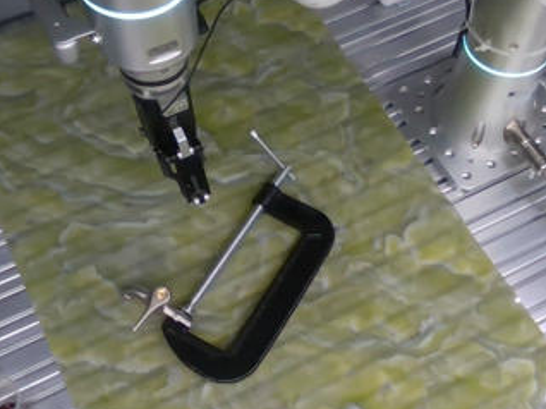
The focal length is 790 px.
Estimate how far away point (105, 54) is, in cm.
74.2
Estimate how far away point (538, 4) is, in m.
0.970
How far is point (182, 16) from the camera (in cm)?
71.1
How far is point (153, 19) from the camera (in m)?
0.695
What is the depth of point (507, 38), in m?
1.029
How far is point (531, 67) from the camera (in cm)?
107.6
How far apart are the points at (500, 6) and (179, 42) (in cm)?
46.4
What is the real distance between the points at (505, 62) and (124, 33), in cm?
56.2
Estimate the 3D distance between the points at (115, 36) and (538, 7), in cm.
53.9
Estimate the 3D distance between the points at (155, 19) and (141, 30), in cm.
1.5
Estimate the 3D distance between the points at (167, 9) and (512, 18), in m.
0.496
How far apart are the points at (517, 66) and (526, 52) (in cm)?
2.6
